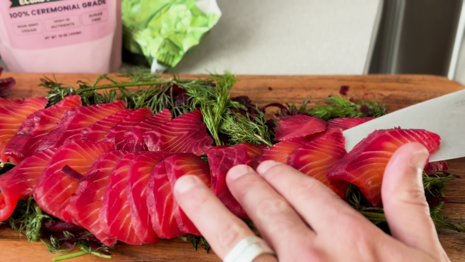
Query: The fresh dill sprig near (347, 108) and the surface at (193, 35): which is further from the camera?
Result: I'd go with the surface at (193, 35).
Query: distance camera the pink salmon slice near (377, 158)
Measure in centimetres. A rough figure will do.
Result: Somewhere near 27 centimetres.
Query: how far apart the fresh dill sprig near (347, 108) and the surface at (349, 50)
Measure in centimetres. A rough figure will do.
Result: 15 centimetres
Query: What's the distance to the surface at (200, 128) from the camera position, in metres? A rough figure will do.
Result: I'd say 0.33 metres.
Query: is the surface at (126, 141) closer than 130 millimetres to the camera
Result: no
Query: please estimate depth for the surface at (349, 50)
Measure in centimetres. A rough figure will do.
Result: 49 centimetres or so.
